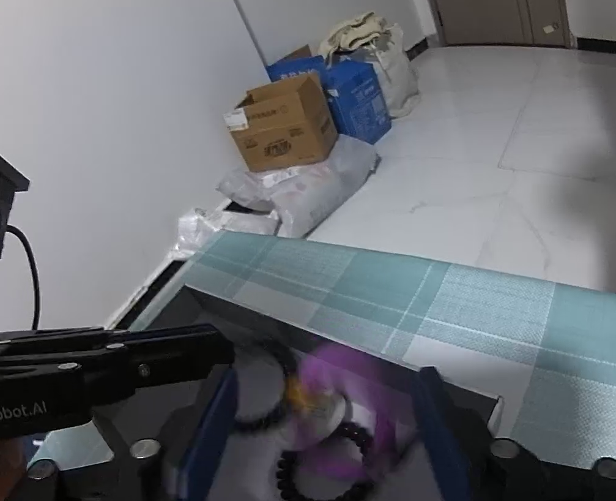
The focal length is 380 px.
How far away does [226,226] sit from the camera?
1029mm

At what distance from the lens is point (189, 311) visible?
217 mm

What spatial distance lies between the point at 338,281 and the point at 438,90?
5.111 ft

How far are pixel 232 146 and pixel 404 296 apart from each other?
1056mm

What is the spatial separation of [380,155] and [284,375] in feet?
3.769

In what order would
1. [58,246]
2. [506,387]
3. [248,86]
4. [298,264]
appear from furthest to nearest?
[248,86], [58,246], [298,264], [506,387]

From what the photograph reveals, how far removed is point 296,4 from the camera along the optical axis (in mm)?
1254

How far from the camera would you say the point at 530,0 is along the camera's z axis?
149.9cm

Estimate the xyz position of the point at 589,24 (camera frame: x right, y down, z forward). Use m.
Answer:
(1.507, -1.288, 1.356)

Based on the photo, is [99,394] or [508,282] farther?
[508,282]

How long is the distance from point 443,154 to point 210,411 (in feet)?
3.871

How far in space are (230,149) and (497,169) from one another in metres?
0.816

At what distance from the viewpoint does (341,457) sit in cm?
15.8

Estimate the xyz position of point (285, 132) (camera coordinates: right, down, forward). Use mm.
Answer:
(-63, -331, 1025)

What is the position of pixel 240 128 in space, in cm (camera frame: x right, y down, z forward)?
(-19.8, -35.7, 105.2)

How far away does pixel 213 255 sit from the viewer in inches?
13.39

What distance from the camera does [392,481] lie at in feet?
0.468

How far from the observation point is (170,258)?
1.078m

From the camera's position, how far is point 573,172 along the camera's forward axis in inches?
33.07

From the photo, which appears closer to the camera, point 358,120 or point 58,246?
point 58,246

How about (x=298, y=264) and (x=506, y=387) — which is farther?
(x=298, y=264)

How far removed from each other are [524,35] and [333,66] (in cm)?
142.1

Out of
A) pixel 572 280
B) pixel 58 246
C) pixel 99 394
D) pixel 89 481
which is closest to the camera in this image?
pixel 89 481
